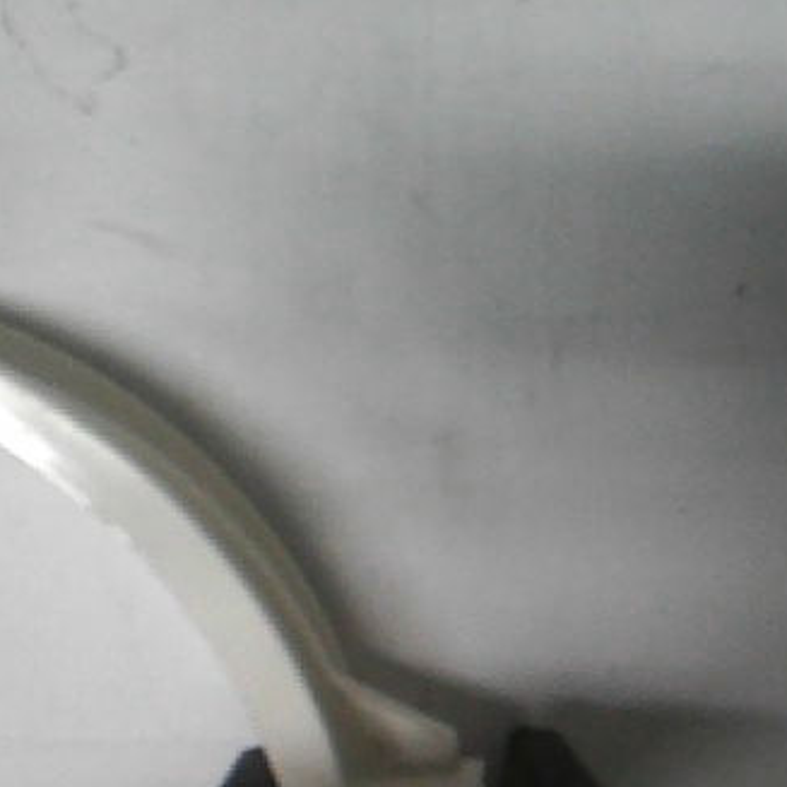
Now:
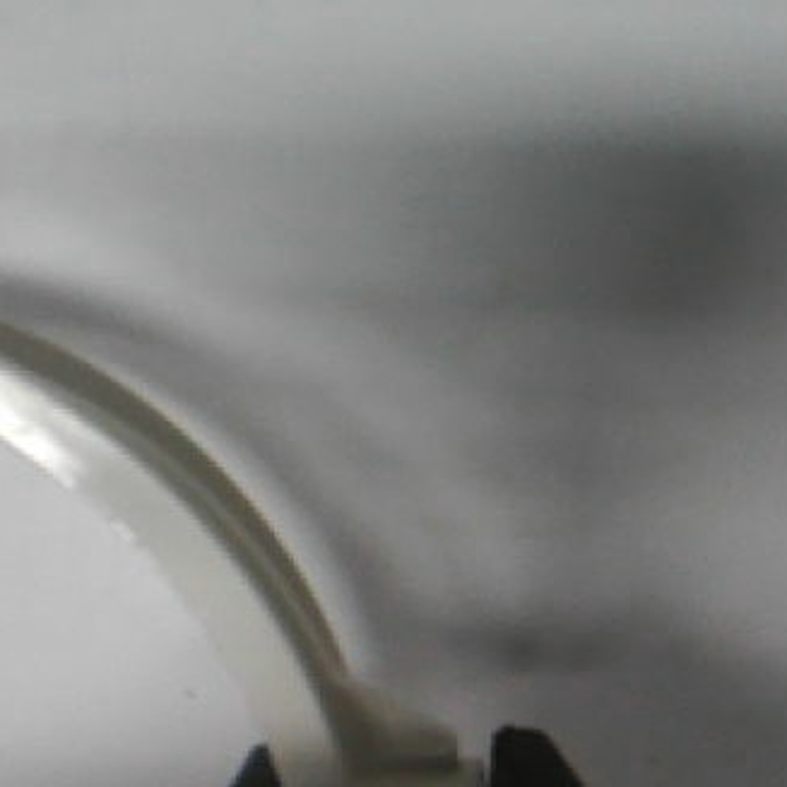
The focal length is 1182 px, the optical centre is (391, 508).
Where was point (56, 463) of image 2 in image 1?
moved
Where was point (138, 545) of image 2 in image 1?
moved
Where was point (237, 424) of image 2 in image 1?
out of view
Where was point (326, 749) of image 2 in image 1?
moved
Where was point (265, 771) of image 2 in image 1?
on the gripper
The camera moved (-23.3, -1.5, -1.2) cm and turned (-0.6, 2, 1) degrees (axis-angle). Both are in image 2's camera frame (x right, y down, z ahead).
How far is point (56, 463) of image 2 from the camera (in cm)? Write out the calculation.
Match in image 1: it moved, so can't triangulate
Estimated depth ≈ 9.7 cm
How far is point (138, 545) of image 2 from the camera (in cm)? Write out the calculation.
Match in image 1: it moved, so can't triangulate
Estimated depth ≈ 9.7 cm
